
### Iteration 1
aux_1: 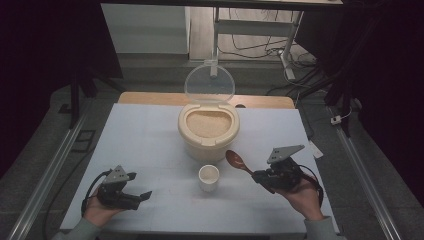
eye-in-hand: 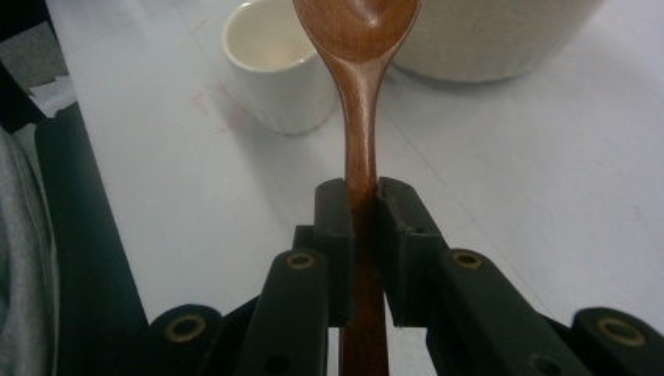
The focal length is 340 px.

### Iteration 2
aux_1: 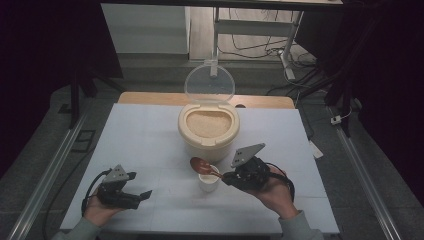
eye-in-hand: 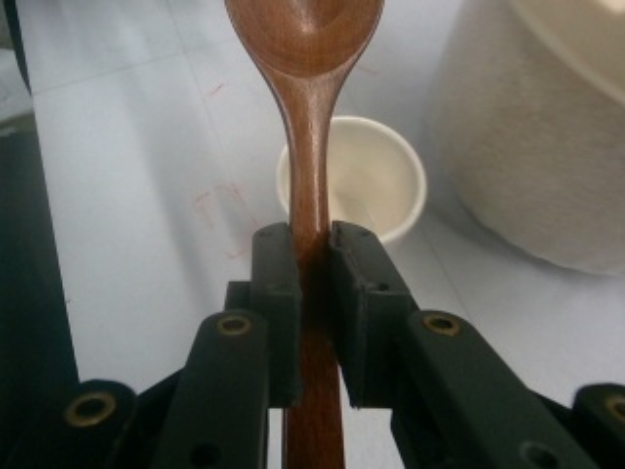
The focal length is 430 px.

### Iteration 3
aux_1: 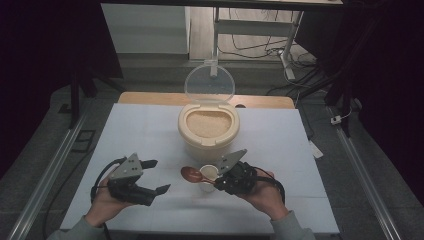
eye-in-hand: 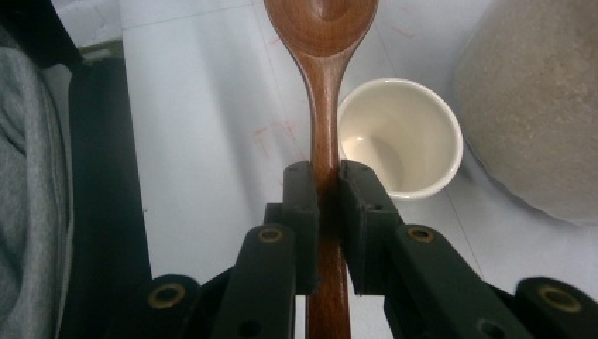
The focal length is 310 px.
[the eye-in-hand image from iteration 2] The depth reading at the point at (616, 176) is 15.6 cm.
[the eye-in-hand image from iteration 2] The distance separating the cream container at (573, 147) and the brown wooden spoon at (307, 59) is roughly 11.4 cm.
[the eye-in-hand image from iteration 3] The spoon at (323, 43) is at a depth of 9.2 cm.
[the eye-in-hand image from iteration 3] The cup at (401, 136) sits 19.0 cm from the camera.
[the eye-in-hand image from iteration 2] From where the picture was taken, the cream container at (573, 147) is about 15.9 cm away.
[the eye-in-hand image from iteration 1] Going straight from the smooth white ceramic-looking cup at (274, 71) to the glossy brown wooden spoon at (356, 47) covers 9.8 cm.
